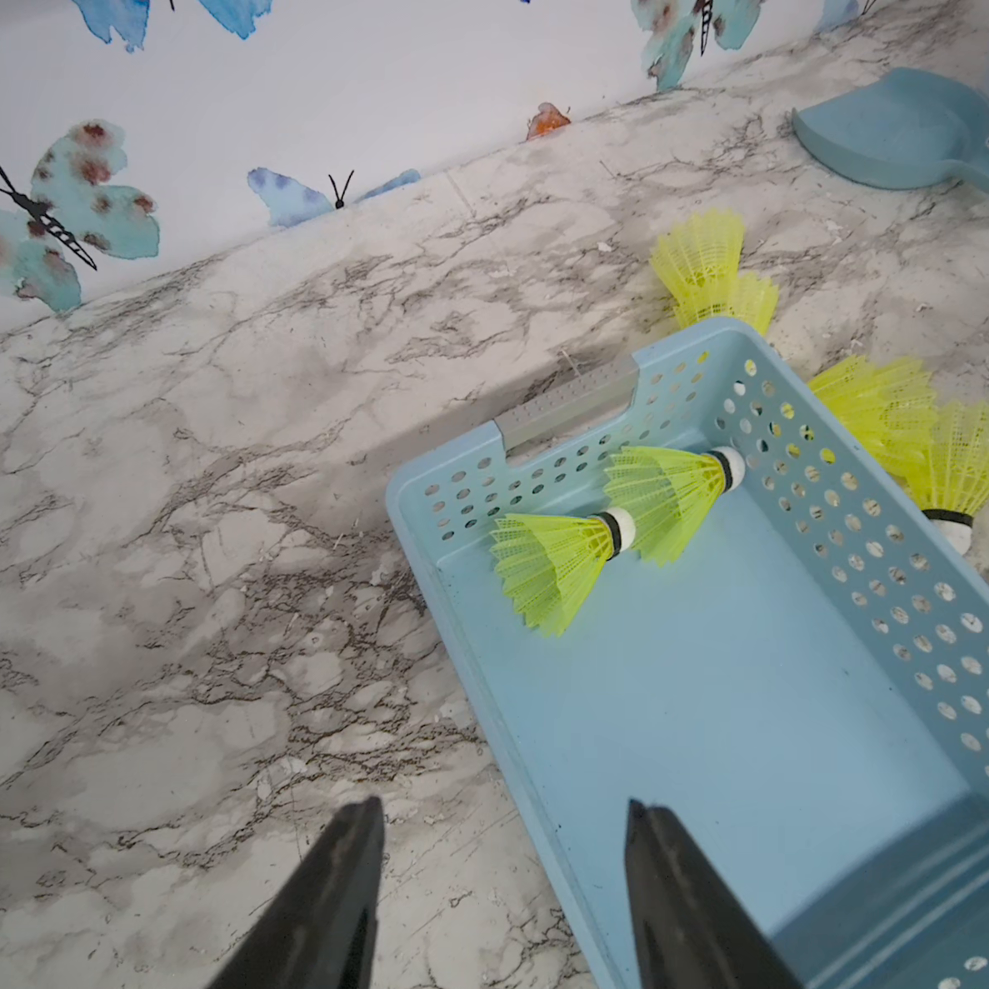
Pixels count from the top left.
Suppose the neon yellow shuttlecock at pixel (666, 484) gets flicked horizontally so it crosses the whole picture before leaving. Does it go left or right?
Left
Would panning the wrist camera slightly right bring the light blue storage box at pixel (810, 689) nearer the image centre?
Yes
